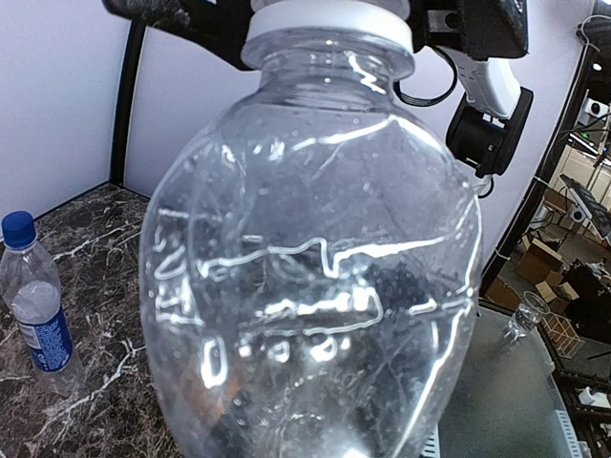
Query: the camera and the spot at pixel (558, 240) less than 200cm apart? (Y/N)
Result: N
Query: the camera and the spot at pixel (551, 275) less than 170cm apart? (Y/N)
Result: N
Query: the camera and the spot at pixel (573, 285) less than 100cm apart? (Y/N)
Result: N
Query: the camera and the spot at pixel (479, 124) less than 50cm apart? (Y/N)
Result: Y
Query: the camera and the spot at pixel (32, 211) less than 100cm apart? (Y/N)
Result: Y
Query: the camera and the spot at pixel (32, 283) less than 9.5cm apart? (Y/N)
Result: N
